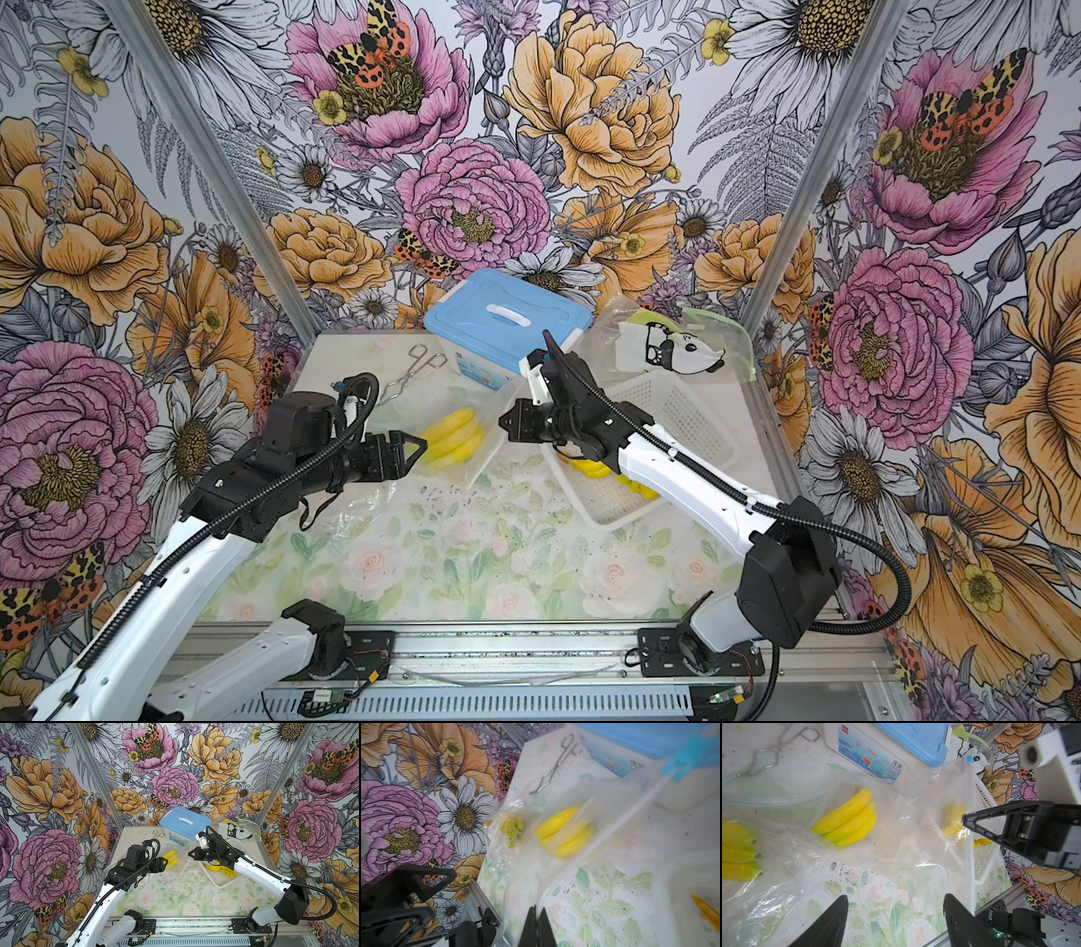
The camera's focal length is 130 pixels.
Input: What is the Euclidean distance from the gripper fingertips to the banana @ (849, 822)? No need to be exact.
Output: ~23 centimeters
